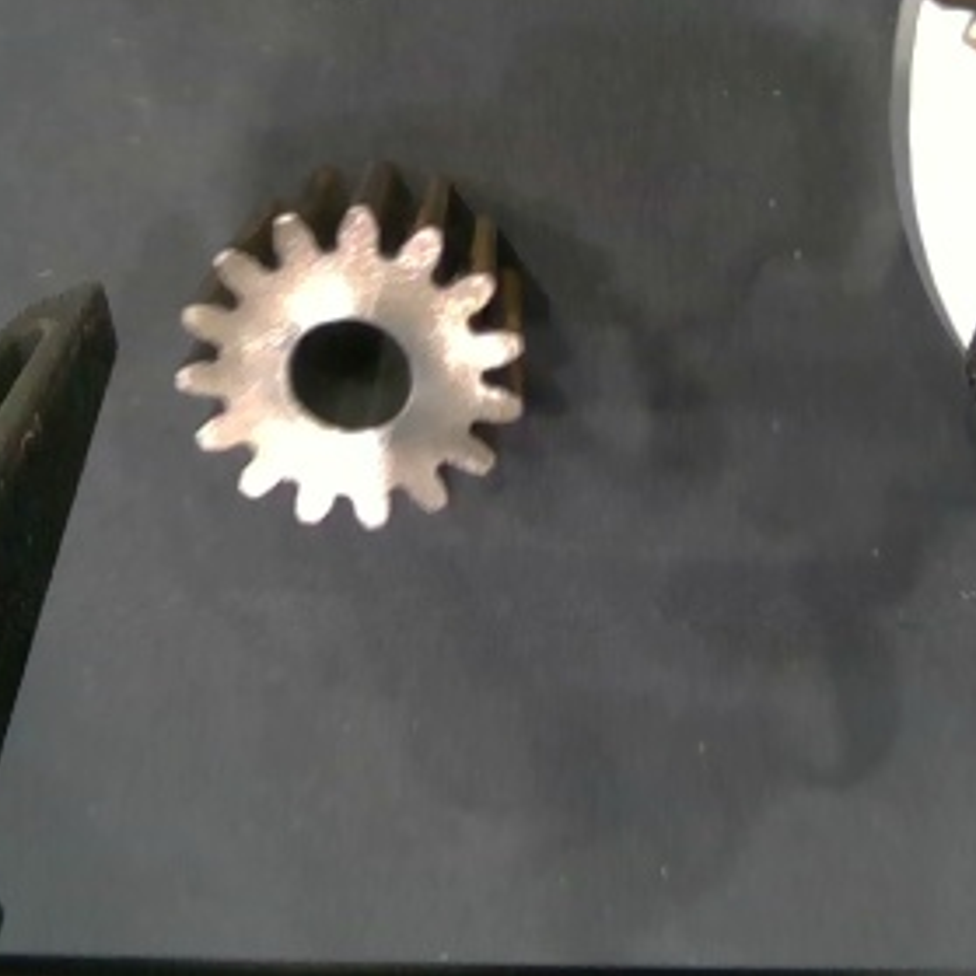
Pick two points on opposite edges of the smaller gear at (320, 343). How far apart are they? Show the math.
Physical size ≈ 3.9 cm
Opposite edges: (196, 337), (520, 355)
Size in the image = √((520 − 196)² + (355 − 337)²) = 324 px
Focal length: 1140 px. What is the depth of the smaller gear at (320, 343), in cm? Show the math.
Distance from the camera = focal length × physical size ÷ size in the image = 1140 × 3.9 ÷ 324 = 13.7 cm
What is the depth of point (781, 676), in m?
0.187
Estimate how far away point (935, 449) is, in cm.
17.0
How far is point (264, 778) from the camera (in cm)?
19.9
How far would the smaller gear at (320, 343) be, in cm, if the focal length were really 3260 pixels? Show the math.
Distance from the camera = focal length × physical size ÷ size in the image = 3260 × 3.9 ÷ 324 = 39.2 cm
